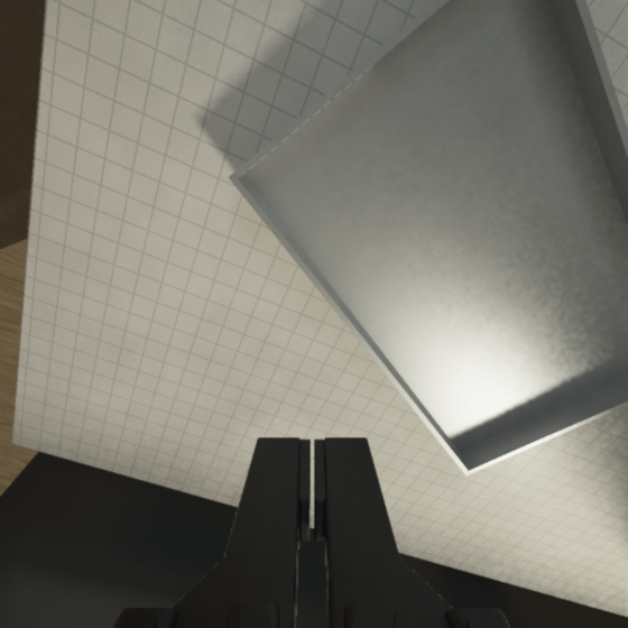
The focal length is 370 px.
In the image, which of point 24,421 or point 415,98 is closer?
point 415,98

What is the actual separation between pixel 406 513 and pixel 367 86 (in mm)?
283

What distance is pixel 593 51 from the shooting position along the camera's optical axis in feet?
0.442

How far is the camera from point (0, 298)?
1.039 m

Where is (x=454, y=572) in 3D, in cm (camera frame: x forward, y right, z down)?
(40.7, 15.4, 28.3)

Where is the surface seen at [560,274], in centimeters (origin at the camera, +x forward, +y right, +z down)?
(19.1, 12.6, -2.0)

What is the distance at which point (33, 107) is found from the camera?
0.409 metres

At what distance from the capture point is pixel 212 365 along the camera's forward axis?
0.732ft

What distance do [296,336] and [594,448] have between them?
0.217 m

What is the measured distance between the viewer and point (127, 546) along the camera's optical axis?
0.989ft

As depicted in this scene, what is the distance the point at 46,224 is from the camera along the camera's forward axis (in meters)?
0.185

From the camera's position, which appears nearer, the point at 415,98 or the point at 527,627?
the point at 415,98

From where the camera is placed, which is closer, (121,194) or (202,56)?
(202,56)

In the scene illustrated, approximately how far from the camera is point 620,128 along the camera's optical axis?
5.75 inches

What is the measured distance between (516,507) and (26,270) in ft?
1.174

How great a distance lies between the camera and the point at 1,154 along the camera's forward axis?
392mm

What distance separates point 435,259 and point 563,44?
0.316 feet
